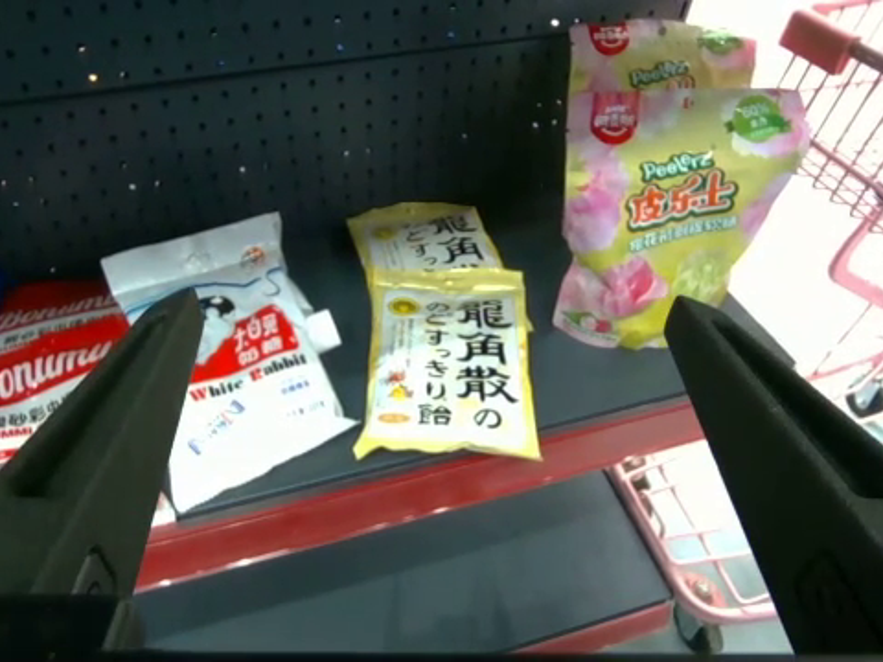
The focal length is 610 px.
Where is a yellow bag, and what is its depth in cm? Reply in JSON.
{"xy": [449, 403], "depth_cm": 44.5}
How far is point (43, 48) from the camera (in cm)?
44.1
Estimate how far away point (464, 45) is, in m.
0.528
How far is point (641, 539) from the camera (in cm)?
80.8
